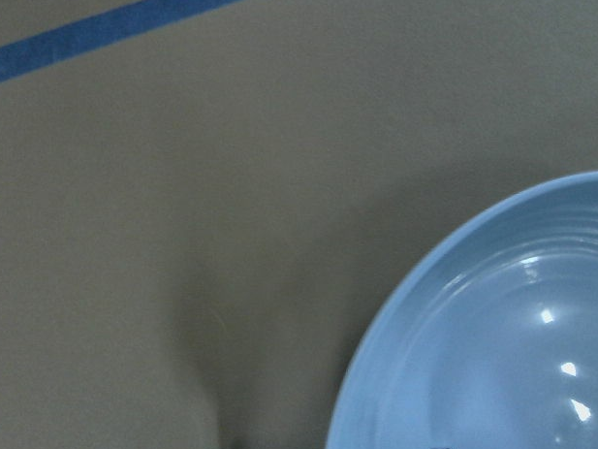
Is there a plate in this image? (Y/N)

Y

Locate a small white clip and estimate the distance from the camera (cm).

This photo doesn't show any small white clip.

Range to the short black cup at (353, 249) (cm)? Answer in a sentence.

I don't see the short black cup anywhere in the frame.

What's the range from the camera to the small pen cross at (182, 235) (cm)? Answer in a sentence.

I'd need a view that shows the small pen cross, and this one doesn't.

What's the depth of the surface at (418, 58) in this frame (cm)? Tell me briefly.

About 15.8 cm.

